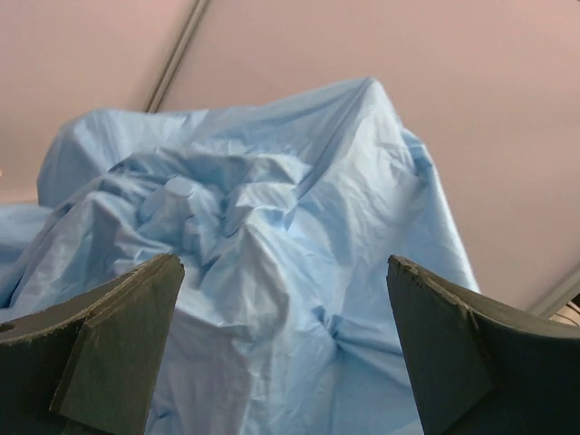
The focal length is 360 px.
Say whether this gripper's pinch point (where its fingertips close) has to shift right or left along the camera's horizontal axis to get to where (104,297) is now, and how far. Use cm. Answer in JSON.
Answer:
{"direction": "left", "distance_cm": 4.7}

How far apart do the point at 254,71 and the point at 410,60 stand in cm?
34.7

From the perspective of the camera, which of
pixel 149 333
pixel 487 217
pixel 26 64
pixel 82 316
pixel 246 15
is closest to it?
pixel 82 316

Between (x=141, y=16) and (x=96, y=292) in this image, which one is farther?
(x=141, y=16)

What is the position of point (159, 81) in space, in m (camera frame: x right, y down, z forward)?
(-0.336, -0.355, 0.908)

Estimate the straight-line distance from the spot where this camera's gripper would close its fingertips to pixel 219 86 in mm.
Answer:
812

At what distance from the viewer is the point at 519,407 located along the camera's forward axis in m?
0.067

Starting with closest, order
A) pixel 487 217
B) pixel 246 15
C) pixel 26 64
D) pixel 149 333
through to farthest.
pixel 149 333
pixel 26 64
pixel 487 217
pixel 246 15

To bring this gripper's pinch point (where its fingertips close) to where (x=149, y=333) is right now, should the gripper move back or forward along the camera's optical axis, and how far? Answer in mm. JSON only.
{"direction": "back", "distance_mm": 32}

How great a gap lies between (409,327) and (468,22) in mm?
736

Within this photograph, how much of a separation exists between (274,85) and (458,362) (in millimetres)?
811

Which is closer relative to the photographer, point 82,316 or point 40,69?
point 82,316

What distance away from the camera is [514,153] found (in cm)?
68.1

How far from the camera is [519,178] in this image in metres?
0.684

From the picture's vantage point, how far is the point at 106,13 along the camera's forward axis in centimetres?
67.9

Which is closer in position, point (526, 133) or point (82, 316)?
point (82, 316)

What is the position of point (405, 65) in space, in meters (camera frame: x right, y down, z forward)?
(0.232, -0.311, 0.716)

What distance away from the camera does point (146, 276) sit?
11.7 cm

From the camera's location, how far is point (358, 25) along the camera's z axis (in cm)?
73.0

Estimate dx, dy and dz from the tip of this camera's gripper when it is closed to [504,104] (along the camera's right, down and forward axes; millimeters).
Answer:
(410, -237, 521)

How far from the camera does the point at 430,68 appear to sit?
70.1cm

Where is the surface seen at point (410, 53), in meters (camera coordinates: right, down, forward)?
(0.241, -0.332, 0.708)

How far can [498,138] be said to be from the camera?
685 mm

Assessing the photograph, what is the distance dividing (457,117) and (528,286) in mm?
371

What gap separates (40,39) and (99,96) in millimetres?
182

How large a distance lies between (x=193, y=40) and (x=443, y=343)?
37.36 inches

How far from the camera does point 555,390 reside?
0.058 m
